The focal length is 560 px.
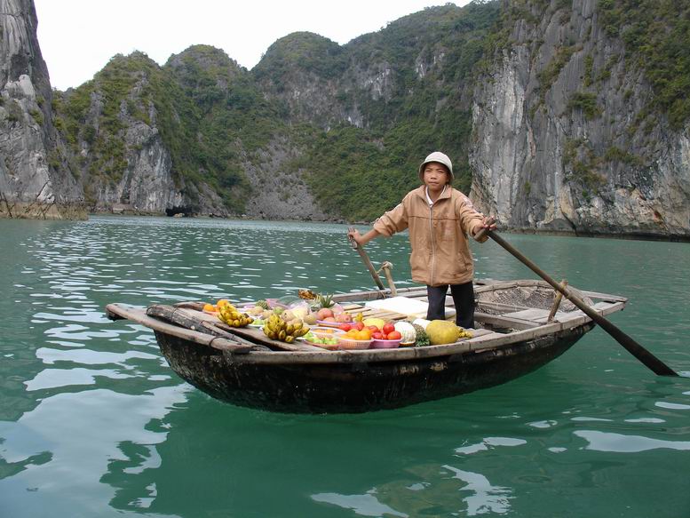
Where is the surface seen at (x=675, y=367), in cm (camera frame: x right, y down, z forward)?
(400, 131, 679)

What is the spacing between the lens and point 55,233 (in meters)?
26.8

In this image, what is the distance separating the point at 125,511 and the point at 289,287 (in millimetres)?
9132

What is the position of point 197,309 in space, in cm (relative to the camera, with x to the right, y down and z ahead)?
(-142, 49, 541)

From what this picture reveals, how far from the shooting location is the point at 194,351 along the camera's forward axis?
14.2ft

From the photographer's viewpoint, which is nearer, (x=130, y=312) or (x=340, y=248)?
(x=130, y=312)

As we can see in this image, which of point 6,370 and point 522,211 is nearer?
point 6,370

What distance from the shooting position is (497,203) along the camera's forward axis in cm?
6555

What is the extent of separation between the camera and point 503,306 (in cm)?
759

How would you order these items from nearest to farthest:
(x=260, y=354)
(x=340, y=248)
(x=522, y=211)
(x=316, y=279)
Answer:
1. (x=260, y=354)
2. (x=316, y=279)
3. (x=340, y=248)
4. (x=522, y=211)

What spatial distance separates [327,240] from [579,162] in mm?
31652

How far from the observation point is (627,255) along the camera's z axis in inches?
1075

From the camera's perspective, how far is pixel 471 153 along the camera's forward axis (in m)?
71.7

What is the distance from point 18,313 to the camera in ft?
26.3

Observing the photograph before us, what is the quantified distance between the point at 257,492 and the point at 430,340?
2.04 meters

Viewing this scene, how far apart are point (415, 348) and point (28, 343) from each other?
4.75 m

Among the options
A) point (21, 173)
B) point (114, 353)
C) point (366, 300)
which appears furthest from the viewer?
point (21, 173)

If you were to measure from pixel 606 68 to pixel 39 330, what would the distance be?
56779 mm

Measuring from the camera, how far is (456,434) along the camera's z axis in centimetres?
456

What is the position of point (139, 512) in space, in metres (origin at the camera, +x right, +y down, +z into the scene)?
(-1.18, 1.46, 3.24)

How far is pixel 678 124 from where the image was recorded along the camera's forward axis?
4476 centimetres

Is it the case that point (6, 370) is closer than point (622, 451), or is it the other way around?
point (622, 451)

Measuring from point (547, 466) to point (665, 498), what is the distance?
2.45ft
